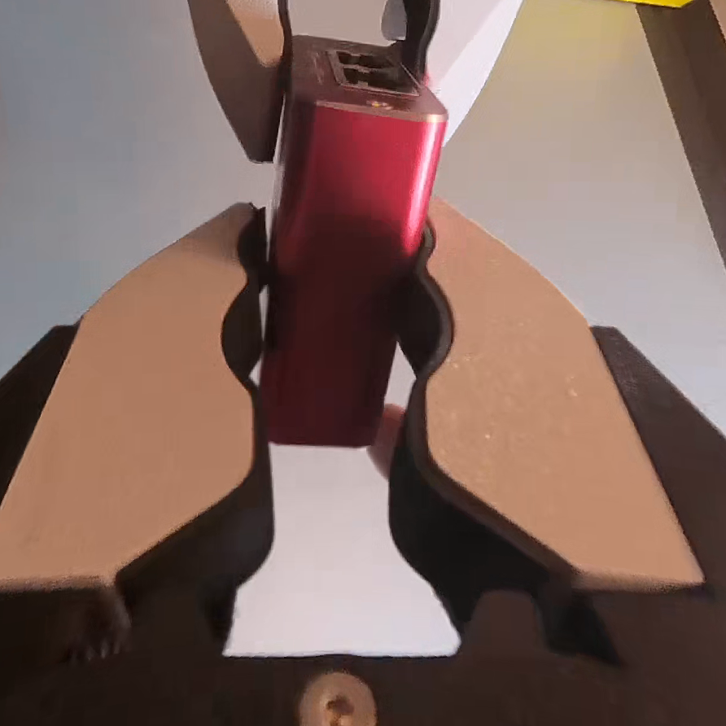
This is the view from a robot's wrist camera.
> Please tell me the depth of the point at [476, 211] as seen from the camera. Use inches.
12.2
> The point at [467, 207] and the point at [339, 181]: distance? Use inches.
8.9
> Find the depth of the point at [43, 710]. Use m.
0.054
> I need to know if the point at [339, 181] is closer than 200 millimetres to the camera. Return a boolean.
True
